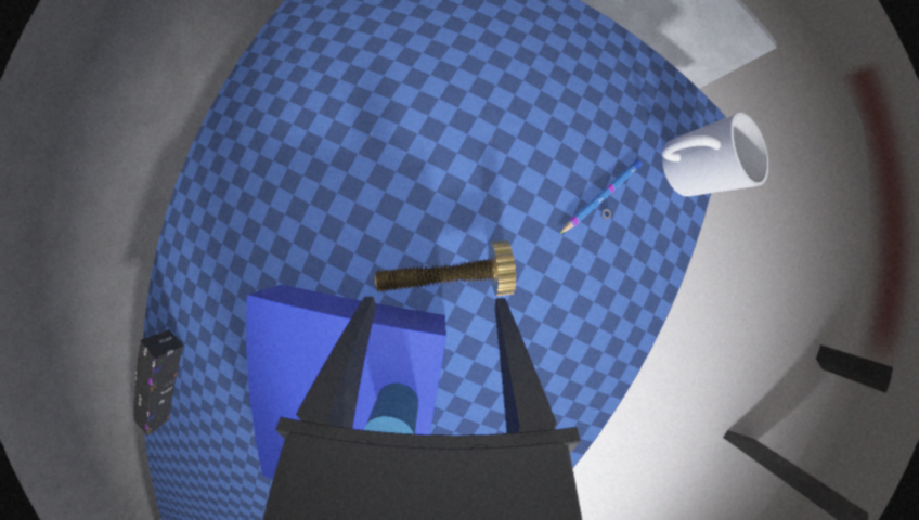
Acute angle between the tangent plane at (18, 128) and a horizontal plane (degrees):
90
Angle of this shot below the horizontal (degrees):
85
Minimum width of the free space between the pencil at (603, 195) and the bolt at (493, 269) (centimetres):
5.9
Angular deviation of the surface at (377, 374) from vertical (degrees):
90
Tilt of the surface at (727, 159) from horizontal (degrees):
90
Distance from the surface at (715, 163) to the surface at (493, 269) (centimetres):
24.6
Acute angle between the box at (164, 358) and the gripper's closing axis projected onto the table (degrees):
56
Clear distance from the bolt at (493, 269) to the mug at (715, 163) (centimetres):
19.2
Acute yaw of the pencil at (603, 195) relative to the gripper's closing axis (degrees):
39
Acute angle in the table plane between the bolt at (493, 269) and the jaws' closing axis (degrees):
6
